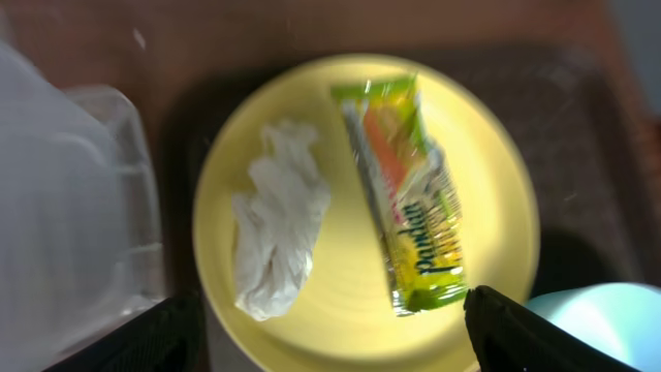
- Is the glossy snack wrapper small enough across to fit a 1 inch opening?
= no
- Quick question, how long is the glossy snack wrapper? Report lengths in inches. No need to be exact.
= 5
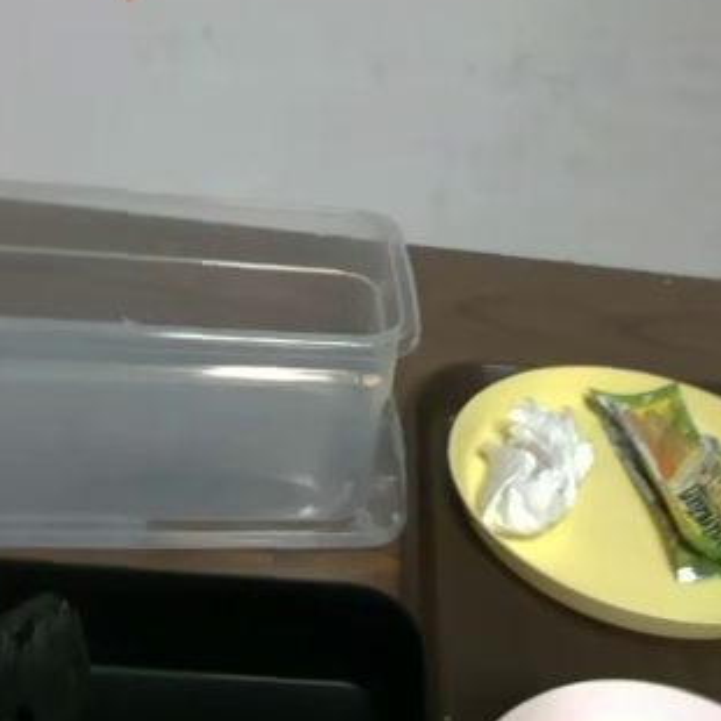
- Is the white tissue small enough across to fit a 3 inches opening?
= yes
